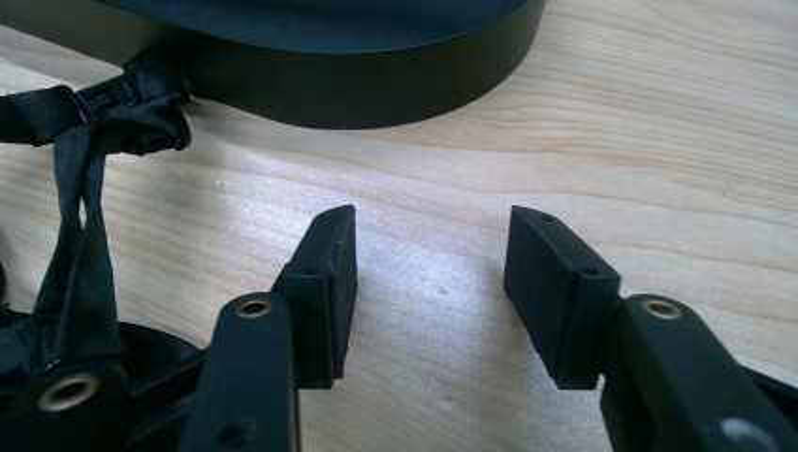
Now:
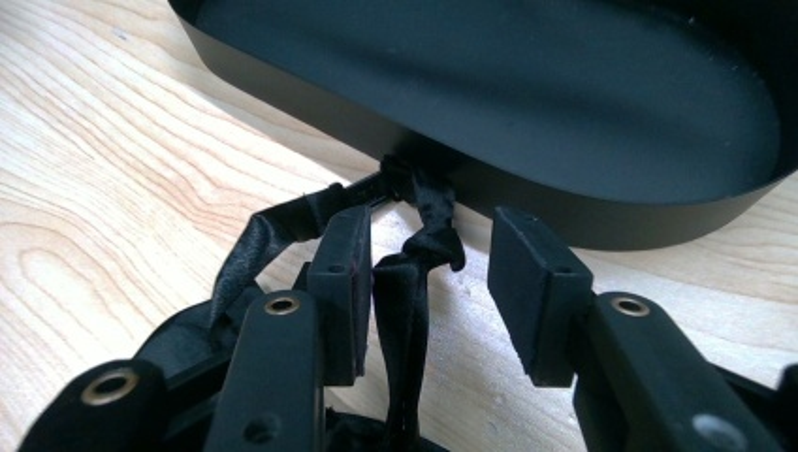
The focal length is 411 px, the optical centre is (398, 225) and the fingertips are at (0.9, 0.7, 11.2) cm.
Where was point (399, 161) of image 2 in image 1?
[148, 61]
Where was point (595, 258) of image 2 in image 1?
[358, 137]
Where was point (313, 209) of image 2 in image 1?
[28, 111]
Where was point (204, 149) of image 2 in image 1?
out of view
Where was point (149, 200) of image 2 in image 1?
out of view
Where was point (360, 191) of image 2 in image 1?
[98, 95]
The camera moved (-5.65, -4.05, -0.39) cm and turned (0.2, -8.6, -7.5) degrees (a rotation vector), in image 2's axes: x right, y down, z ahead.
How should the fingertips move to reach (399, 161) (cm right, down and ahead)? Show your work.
Match in image 1: (148, 61)
Lens distortion: small
Corrected for the turn = (148, 61) rotated by (-0.2, 8.6, 7.5) degrees = (247, 49)
Parallax in x = 247 - 399 = -152 px
Pixels from centre = 247 - 398 = -151 px
Depth = (focal length * move right - pixels from centre * move ahead) / parallax = (411 * (-5.65) - (-151) * (-0.39)) / (-152) = (-2322.15 - 58.89) / (-152) = -2381.04 / (-152) = 15.7 cm
Right of the camera = (x - centre x) * depth / focal length = (399 - 398) * 15.7 / 411 = 0.0 cm
Down from the camera = (y - centre y) * depth / focal length = (161 - 225) * 15.7 / 411 = -2.4 cm
From the fingertips = (right, down, depth) - fingertips = (0.0, -2.4, 15.7) - (0.9, 0.7, 11.2) = (-0.9, -3.1, 4.5) cm
Is that point where the fingertips would close? no
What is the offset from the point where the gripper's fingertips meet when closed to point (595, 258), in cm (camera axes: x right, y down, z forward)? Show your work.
Match in image 1: (358, 137)
Lens distortion: small
Corrected for the turn = (358, 137) rotated by (-0.2, 8.6, 7.5) degrees = (431, 138)
Parallax in x = 431 - 595 = -164 px
Pixels from centre = 431 - 398 = 33 px
Depth = (focal length * move right - pixels from centre * move ahead) / parallax = (411 * (-5.65) - 33 * (-0.39)) / (-164) = (-2322.15 - (-12.87)) / (-164) = -2309.28 / (-164) = 14.1 cm
Right of the camera = (x - centre x) * depth / focal length = (595 - 398) * 14.1 / 411 = 6.8 cm
Down from the camera = (y - centre y) * depth / focal length = (258 - 225) * 14.1 / 411 = 1.1 cm
From the fingertips = (right, down, depth) - fingertips = (6.8, 1.1, 14.1) - (0.9, 0.7, 11.2) = (5.9, 0.4, 2.9) cm
Is that point where the fingertips would close? no
